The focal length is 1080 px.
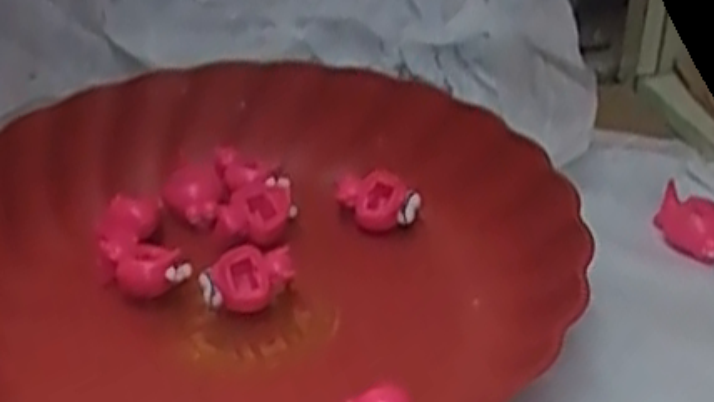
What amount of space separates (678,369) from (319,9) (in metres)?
0.238

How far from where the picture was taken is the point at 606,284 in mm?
429

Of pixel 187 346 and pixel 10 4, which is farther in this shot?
pixel 10 4

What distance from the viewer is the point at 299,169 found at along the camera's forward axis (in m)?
0.480

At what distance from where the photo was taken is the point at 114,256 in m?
0.416

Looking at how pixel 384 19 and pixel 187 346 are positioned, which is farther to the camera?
pixel 384 19

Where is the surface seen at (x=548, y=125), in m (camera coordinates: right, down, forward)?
(0.085, -0.033, 0.482)

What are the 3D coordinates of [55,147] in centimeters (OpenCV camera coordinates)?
(-12.6, -2.2, 44.8)

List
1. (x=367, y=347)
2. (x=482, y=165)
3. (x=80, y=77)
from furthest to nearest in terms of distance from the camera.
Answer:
(x=80, y=77), (x=482, y=165), (x=367, y=347)

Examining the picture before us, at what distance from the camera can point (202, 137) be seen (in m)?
0.486

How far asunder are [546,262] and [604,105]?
20.3 centimetres

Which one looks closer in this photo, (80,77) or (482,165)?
(482,165)

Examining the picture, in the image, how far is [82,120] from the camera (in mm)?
463

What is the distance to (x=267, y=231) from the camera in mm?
444

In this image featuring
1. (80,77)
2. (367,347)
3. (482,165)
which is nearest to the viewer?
(367,347)

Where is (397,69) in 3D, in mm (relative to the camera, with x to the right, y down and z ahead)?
(19, -62, 512)

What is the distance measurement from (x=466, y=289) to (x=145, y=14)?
0.205 m

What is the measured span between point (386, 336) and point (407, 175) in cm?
8.8

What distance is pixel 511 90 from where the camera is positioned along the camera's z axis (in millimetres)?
509

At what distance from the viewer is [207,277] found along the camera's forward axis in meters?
0.409

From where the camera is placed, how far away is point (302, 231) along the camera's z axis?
0.456m

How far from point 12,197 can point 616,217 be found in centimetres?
25.1

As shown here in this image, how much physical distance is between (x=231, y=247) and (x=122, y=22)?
13.9 cm
